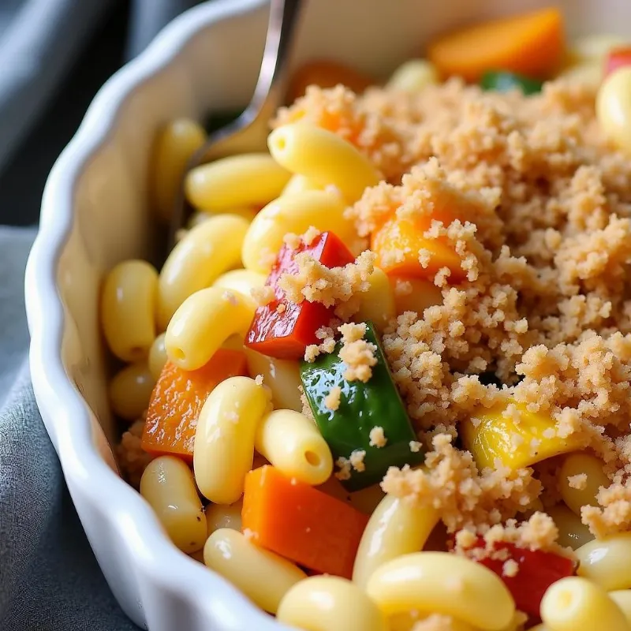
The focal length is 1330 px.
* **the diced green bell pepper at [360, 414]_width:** 14mm.
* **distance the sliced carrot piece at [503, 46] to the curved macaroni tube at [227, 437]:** 139mm.
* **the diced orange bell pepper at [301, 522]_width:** 12mm.
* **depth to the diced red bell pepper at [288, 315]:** 229mm.
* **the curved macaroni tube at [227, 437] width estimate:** 10mm.
